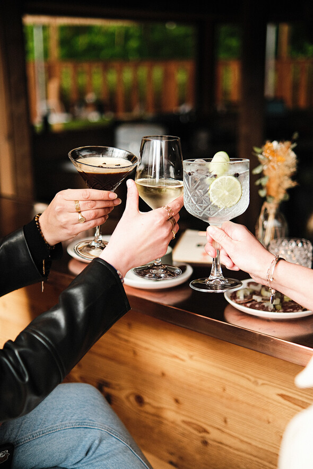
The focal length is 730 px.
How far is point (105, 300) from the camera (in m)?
0.944
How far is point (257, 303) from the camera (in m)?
1.054
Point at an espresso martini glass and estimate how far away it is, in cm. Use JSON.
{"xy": [100, 178], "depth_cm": 111.4}
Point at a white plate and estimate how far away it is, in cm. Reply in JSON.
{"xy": [158, 283], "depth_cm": 111.6}
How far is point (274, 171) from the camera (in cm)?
131.9
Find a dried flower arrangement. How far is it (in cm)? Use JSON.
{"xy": [274, 185], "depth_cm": 133.3}
